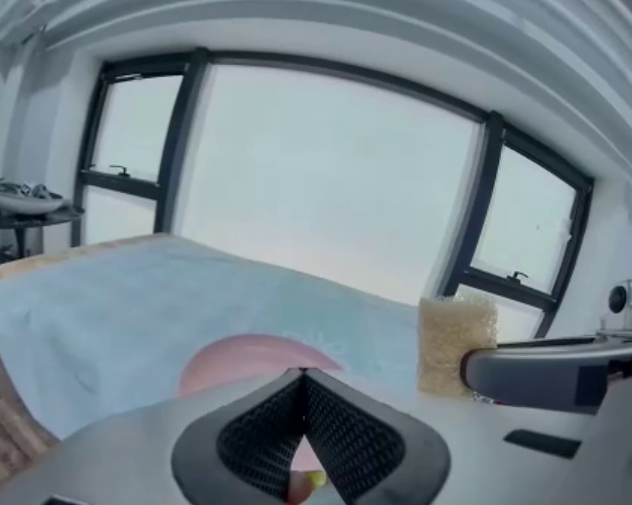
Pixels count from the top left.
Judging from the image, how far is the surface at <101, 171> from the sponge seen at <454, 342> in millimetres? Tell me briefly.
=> Around 2078 mm, point to point.
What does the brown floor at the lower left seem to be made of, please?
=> Wood or wood-look planks
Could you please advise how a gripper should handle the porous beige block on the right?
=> Grip it gently across its sides, as it looks soft and could be squashed.
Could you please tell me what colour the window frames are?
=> Dark grey or black
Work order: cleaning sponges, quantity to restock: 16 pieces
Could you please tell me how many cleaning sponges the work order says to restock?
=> 16 pieces
